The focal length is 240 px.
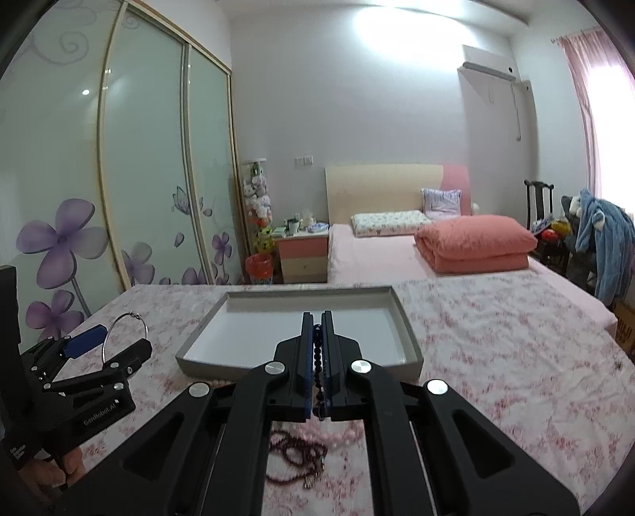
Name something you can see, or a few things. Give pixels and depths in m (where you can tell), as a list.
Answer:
- dark bead strand [317, 358]
- tray [409, 337]: 0.314 m
- dark red bead string [298, 456]

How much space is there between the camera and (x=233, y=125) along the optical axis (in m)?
2.146

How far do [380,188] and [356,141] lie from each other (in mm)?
515

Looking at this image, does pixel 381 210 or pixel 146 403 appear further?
pixel 381 210

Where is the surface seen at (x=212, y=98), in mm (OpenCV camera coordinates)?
(-927, -1407, 1681)

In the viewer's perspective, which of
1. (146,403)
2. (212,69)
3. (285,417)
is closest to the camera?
(285,417)

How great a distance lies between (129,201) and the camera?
3.116 feet

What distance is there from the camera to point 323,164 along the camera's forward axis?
2.233 meters

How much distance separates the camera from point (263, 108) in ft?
6.829

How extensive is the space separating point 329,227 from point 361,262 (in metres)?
0.892

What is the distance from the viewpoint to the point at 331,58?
73.29 inches

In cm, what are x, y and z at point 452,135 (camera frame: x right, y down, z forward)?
(138.9, -125.6, 201.5)

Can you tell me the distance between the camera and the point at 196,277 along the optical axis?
159.0cm

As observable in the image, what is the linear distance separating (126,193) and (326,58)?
7.187 feet

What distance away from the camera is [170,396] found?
246 millimetres

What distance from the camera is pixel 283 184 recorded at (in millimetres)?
2321

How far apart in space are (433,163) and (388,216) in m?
0.792

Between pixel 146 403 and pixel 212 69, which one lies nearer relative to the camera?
pixel 146 403
